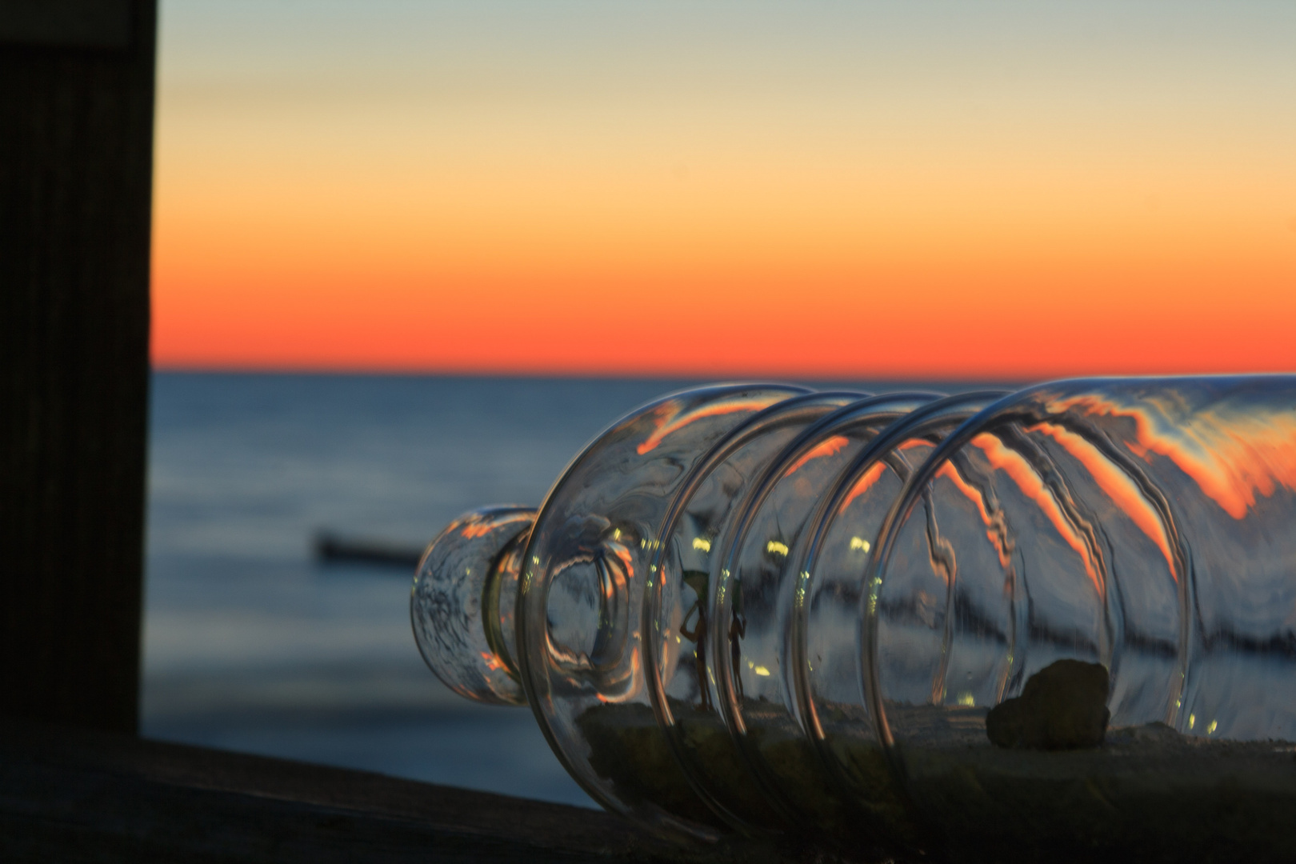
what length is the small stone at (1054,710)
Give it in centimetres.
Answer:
Roughly 2.1 cm
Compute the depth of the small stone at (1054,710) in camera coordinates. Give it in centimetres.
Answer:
Roughly 33.8 cm
